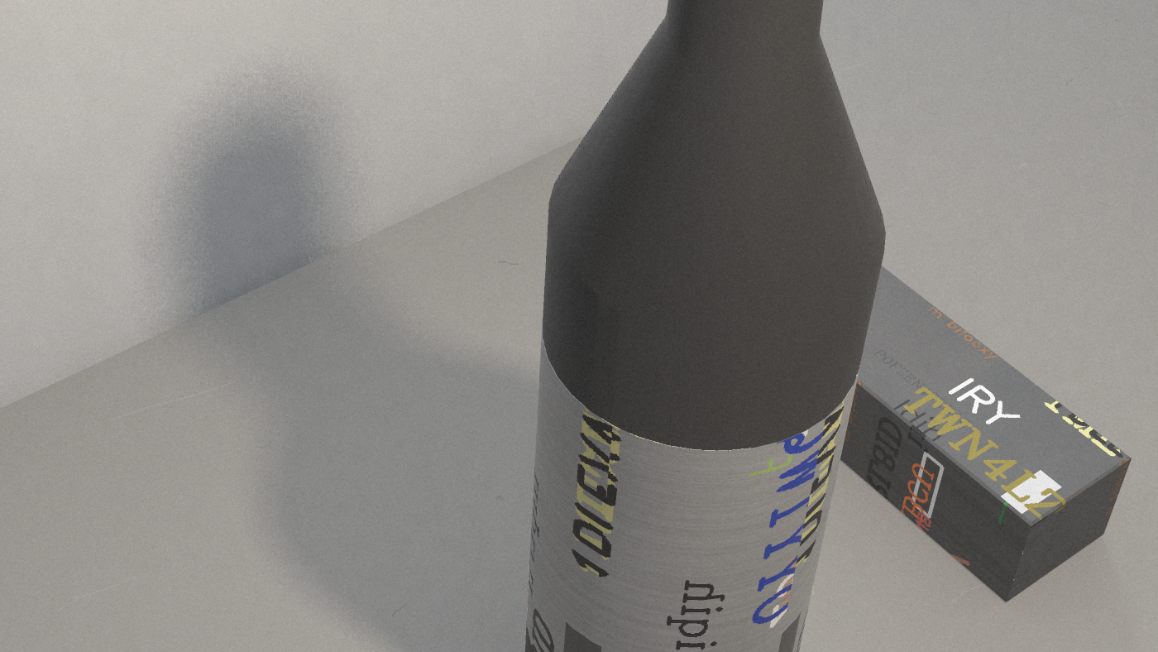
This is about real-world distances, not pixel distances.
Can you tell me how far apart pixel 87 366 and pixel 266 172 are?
0.291 feet

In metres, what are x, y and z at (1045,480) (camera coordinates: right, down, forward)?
(0.141, 0.047, 0.585)

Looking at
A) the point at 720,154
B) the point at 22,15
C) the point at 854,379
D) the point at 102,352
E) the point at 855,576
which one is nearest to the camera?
the point at 720,154

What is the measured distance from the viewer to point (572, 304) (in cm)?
42.7

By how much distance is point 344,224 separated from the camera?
69.4 cm

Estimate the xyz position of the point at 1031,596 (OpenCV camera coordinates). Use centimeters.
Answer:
(14.0, 8.4, 60.0)

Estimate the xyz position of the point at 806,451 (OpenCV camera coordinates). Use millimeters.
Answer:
(52, 29, 446)

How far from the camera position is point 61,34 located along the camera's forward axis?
1.852 ft

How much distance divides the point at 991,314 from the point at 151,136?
0.299 meters

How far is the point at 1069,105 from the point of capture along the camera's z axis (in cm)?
78.6

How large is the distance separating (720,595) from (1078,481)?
0.539 ft

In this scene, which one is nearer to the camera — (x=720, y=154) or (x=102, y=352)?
(x=720, y=154)

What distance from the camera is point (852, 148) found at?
415 millimetres

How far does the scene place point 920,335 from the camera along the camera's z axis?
2.061 feet

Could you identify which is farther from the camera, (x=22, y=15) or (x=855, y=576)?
(x=855, y=576)

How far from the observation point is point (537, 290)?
0.690 metres

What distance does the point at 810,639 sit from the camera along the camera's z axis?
1.917ft

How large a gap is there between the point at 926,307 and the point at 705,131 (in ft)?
0.858

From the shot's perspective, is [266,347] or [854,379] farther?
[266,347]

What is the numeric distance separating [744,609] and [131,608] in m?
0.203

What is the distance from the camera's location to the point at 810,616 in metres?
0.591

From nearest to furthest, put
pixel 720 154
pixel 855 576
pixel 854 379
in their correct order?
pixel 720 154 < pixel 854 379 < pixel 855 576

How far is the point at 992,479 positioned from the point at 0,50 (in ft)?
1.041
